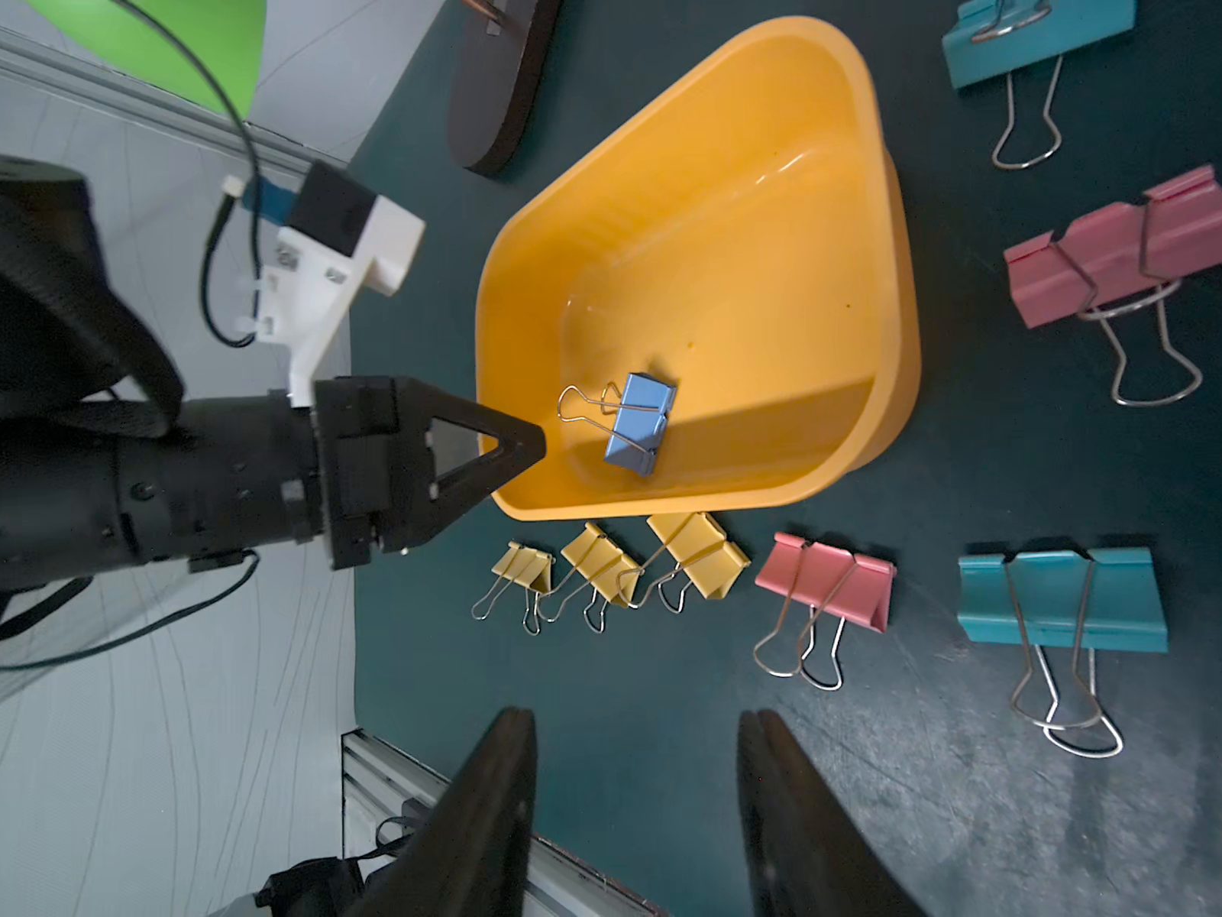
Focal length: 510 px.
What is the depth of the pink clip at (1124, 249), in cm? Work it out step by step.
True size ≈ 2.8 cm
Endpoints: (1109, 205), (1140, 291)
Apparent size = sqrt((1140 - 1109)^2 + (291 - 205)^2) = 91 px
Depth = focal length * true size / apparent size = 510 * 2.8 / 91 = 15.7 cm
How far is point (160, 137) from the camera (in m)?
0.618
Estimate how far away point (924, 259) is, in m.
0.207
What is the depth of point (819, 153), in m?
0.237
